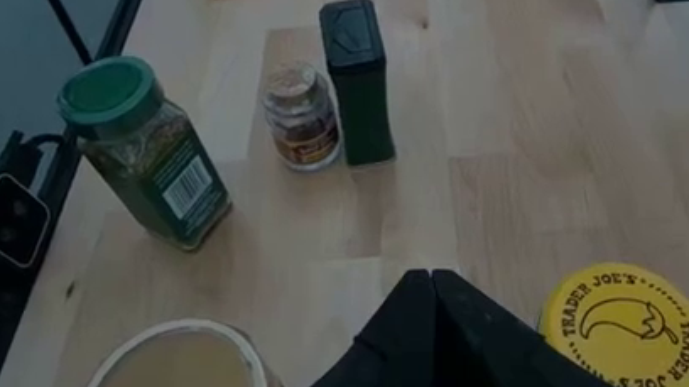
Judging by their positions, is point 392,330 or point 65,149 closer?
point 392,330

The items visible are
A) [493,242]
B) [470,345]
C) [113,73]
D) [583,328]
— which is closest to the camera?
[470,345]

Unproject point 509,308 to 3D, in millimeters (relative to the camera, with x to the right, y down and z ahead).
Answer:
(86, 60, 279)

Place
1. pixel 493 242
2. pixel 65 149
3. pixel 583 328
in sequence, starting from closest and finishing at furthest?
pixel 583 328 < pixel 493 242 < pixel 65 149

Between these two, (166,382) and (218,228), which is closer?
(166,382)

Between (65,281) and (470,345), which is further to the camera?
(65,281)

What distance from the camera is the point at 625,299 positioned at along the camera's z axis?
0.162 m

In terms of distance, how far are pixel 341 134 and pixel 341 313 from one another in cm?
10.4

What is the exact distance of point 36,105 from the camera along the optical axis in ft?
5.858

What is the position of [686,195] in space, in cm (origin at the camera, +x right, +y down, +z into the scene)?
(19.7, 0.1, 30.3)

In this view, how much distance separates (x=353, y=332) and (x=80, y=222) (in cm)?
19.1

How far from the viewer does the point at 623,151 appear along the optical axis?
327 mm

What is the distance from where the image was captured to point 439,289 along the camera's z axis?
0.092 meters

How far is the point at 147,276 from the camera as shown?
322 mm

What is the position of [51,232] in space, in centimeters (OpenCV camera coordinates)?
(-18.1, 2.4, 35.1)

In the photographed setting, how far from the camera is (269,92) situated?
31.8cm

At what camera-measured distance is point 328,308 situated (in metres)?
0.294

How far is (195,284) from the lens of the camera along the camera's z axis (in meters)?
0.315

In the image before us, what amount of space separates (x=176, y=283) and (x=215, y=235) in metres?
0.035

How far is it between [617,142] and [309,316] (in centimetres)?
21.5

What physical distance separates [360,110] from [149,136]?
112mm

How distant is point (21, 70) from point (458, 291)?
2.164 metres

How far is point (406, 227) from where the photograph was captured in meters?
0.317
